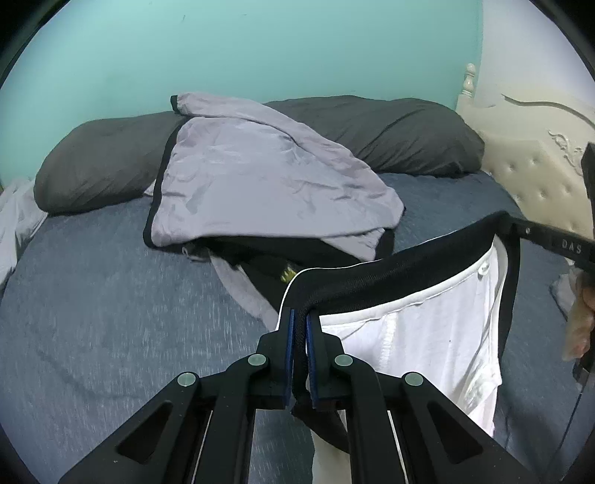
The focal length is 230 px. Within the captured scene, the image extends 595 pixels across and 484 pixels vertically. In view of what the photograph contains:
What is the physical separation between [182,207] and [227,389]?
0.388 m

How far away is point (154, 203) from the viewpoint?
0.424 metres

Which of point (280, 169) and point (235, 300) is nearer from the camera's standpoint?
point (235, 300)

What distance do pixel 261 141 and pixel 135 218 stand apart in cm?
36.8

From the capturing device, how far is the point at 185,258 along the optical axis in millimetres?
405

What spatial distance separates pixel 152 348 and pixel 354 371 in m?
0.334

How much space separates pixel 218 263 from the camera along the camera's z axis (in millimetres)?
387

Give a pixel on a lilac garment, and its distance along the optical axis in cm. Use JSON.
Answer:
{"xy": [260, 179], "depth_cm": 38.1}

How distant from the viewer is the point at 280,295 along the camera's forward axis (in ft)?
1.081

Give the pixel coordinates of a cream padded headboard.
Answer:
(536, 179)

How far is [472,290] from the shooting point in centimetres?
15.8

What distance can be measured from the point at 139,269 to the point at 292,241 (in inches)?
12.31

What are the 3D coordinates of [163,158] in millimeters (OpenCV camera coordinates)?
(-338, -239, 473)

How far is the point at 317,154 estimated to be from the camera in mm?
516

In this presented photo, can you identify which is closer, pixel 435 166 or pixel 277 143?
pixel 277 143

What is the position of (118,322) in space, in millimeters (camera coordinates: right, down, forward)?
(-310, 119, 295)

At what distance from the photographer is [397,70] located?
0.663 m

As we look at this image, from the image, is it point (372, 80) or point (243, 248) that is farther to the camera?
point (372, 80)

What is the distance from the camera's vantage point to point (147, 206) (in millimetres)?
502

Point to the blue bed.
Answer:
(93,298)
